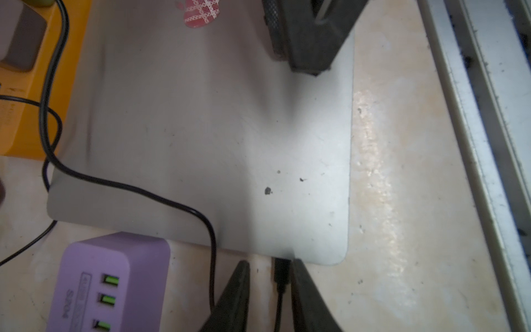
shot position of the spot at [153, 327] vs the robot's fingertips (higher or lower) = Lower.
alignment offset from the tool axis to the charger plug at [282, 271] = Right by 9 millimeters; down by 11 millimeters.
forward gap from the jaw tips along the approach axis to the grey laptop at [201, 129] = 55 millimeters.
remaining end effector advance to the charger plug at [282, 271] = 6 millimeters.
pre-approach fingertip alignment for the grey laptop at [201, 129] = Left by 43 millimeters; up by 52 millimeters.
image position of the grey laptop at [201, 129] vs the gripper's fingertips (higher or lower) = Higher.
